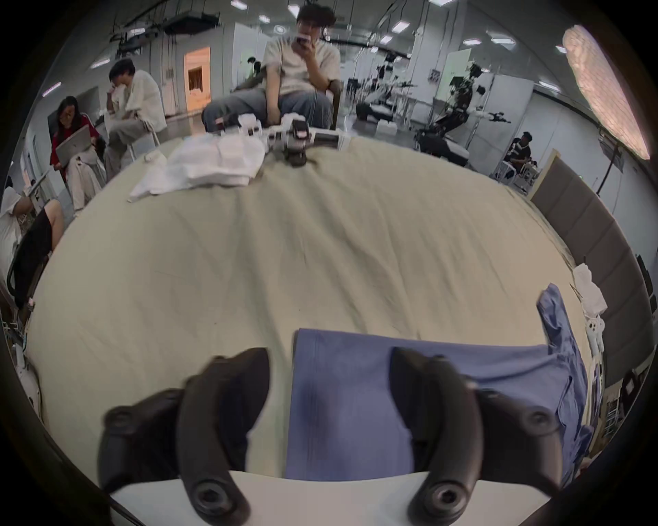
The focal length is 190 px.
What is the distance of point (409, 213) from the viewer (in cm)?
32.6

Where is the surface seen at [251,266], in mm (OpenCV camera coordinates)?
(-91, 3, 215)

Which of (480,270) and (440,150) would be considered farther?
(440,150)

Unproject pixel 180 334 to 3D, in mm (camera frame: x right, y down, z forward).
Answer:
(-153, 73, 152)

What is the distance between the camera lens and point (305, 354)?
6.32 inches

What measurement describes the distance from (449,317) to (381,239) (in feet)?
0.464

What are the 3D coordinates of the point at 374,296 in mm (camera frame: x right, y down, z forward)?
(50, 36, 211)

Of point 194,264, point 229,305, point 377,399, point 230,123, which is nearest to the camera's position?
point 377,399

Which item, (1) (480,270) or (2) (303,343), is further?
(1) (480,270)

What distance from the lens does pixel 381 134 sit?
2522 millimetres

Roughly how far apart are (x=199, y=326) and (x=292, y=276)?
0.379 ft

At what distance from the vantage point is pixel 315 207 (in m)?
0.299

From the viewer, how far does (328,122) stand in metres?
0.640

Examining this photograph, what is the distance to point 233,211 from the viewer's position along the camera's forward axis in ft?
0.893

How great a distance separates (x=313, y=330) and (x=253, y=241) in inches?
5.51

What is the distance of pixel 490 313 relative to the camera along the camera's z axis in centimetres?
21.3

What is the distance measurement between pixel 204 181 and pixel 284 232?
0.221 meters

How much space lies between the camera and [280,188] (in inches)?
12.72

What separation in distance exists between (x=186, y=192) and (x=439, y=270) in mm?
465

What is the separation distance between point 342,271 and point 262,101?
3.325 ft

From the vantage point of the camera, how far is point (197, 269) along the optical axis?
0.201 meters

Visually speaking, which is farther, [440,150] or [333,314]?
[440,150]

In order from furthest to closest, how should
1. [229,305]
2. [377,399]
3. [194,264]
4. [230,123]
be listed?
[230,123] > [194,264] > [229,305] > [377,399]
